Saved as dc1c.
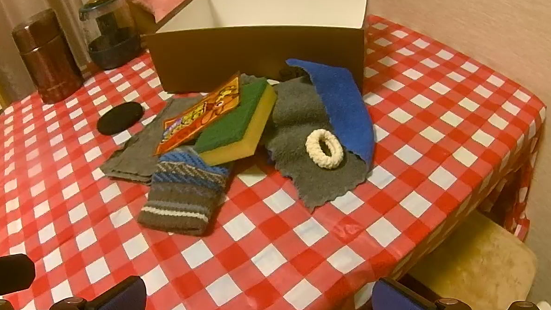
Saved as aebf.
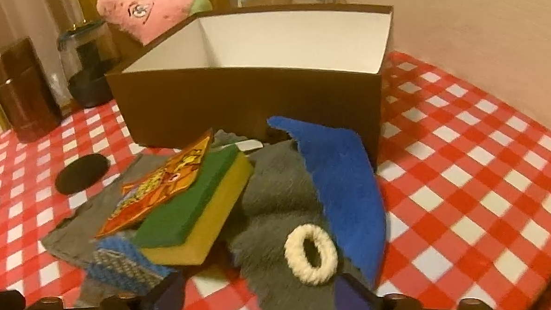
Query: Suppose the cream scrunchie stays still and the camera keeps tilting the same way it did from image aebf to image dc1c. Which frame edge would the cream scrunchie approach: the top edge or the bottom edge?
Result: The top edge
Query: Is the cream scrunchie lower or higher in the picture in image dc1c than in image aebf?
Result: Higher
